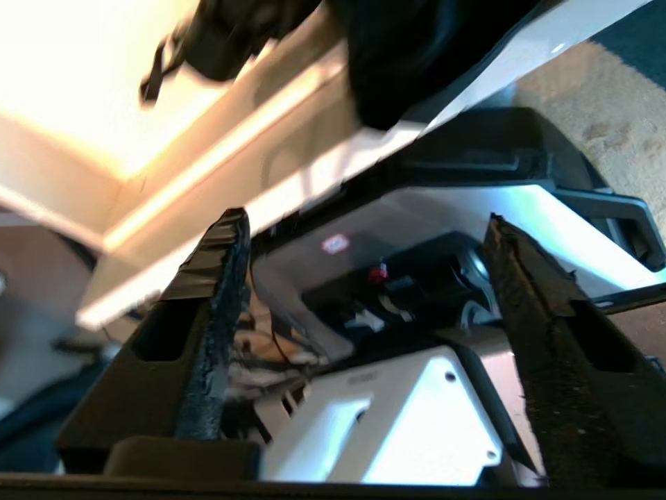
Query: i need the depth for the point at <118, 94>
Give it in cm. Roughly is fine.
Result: 32 cm
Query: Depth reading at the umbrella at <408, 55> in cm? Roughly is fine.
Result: 17 cm
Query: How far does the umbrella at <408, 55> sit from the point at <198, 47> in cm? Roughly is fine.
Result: 14 cm
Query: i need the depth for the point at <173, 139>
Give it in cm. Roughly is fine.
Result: 35 cm
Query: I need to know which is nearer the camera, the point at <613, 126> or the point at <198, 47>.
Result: the point at <198, 47>
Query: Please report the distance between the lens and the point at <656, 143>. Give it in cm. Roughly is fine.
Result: 68 cm
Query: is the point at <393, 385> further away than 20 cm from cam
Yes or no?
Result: yes
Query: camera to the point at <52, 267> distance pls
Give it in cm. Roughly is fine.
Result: 109 cm
